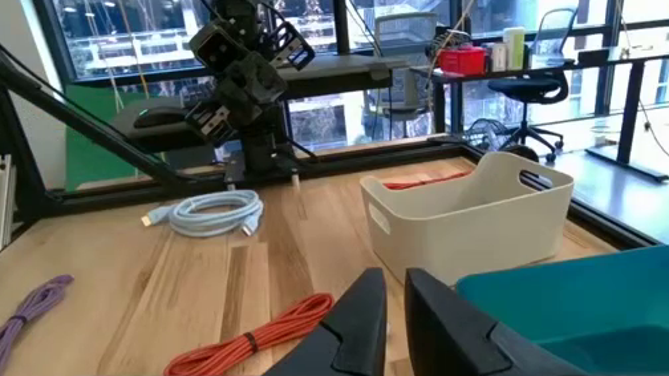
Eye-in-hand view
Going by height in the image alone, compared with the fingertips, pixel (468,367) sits lower.
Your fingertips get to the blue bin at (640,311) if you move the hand 0.208 meters to the right, 0.134 meters down and 0.187 meters forward.
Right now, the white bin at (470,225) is 0.289 meters from the gripper tips.
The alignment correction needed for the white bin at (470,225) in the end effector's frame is 0.089 meters to the right and 0.091 meters down.
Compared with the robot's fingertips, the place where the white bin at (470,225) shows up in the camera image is higher.
